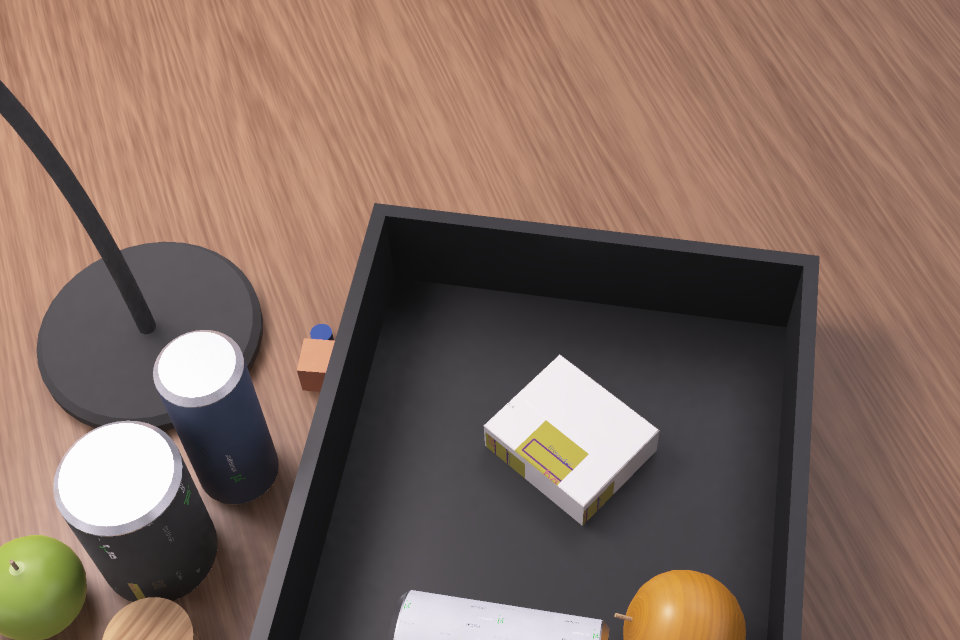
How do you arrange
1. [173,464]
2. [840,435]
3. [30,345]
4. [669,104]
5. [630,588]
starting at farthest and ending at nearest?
1. [669,104]
2. [30,345]
3. [840,435]
4. [630,588]
5. [173,464]

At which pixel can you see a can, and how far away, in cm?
[217, 415], 77.3 cm

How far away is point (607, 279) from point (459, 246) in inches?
4.12

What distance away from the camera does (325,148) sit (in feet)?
3.41

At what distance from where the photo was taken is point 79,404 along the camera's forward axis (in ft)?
2.94

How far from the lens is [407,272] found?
3.132ft

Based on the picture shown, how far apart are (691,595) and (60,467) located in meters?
0.37

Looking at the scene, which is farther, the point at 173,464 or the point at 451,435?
the point at 451,435

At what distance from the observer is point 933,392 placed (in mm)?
897

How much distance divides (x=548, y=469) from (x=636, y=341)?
0.13 meters

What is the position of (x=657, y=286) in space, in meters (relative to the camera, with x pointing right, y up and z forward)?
(0.122, 0.023, 0.915)

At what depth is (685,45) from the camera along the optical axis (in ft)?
3.57

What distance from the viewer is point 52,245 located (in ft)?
3.27

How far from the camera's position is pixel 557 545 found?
33.12 inches

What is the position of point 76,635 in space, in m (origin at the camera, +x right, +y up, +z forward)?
(-0.250, -0.195, 0.823)

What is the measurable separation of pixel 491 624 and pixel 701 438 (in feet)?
0.70

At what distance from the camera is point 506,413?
86.4 centimetres
